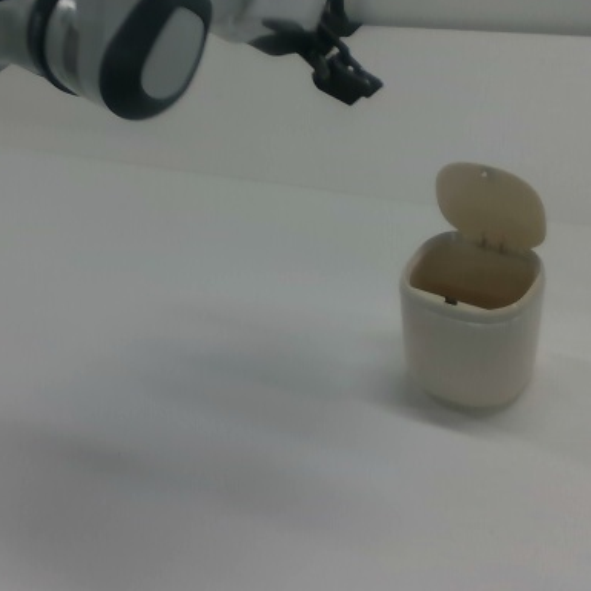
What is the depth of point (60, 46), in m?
0.711
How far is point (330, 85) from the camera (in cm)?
82.2
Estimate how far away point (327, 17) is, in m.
0.912
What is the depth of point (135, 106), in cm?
70.7
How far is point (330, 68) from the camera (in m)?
0.811
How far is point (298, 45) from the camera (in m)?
0.811
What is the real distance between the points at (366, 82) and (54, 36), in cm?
29.2
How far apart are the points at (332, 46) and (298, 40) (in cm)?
5.2
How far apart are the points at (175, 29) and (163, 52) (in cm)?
1.9
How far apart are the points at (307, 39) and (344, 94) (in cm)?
6.6
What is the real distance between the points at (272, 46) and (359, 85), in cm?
9.1
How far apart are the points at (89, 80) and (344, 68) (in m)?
0.245
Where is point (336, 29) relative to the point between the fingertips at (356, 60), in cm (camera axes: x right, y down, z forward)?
-1.8, -3.2, 1.0
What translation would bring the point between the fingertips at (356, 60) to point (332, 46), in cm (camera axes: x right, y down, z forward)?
-3.5, 0.1, -7.7
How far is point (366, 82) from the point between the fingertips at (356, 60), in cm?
8.5
